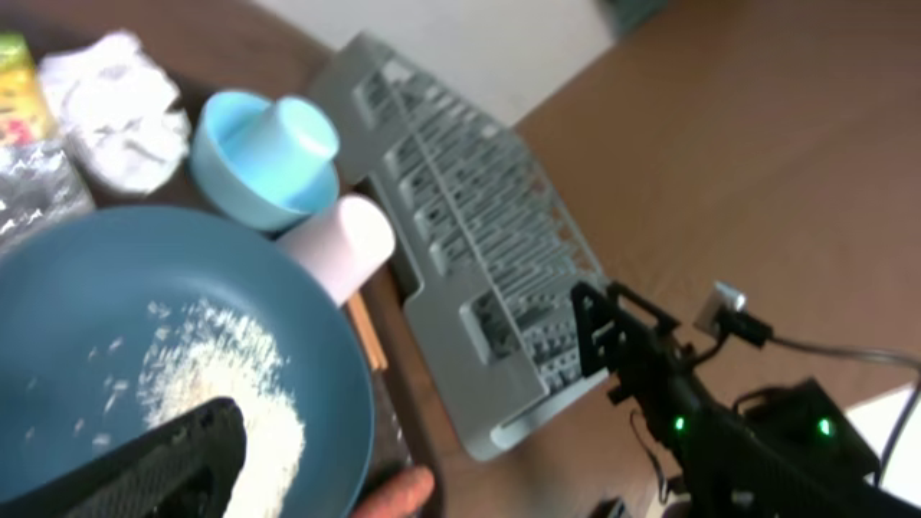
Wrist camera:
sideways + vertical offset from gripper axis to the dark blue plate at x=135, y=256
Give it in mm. Left by 182 millimeters, down by 39 millimeters.
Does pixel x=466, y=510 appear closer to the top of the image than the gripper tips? No.
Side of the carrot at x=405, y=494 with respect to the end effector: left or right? Left.
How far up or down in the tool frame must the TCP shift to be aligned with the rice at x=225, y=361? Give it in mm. Down by 111 millimeters.
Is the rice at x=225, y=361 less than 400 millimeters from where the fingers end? Yes.
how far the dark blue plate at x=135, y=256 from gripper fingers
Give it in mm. About 246 millimeters.
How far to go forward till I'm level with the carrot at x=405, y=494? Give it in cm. About 14.2 centimeters.
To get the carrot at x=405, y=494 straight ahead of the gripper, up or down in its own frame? Down.
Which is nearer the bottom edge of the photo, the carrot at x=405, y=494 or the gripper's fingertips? The carrot at x=405, y=494.
